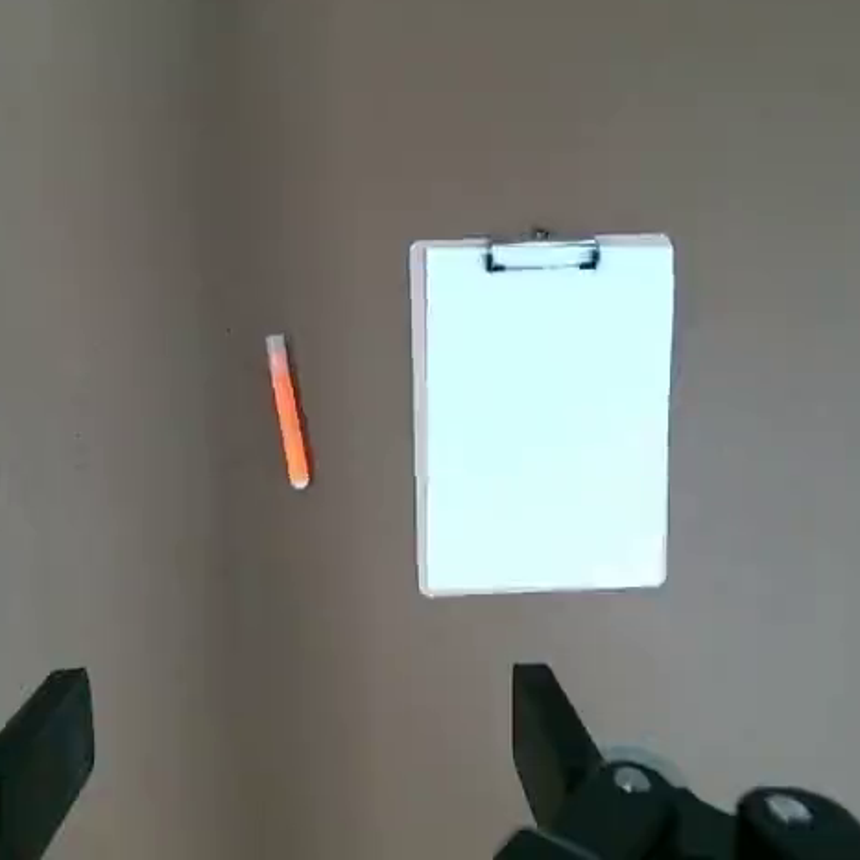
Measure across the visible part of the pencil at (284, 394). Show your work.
Real size ≈ 13.4 cm
Endpoints: (273, 334), (302, 488)
Size in pixels = √((302 - 273)² + (488 - 334)²) = 157 px
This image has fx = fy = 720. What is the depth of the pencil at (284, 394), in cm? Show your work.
Depth = focal length × real size / size in pixels = 720 × 13.4 / 157 = 61.5 cm
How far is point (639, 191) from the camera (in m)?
0.595
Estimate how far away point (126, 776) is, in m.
0.646
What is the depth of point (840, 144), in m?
0.592
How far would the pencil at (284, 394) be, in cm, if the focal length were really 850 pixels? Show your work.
Depth = focal length × real size / size in pixels = 850 × 13.4 / 157 = 72.5 cm
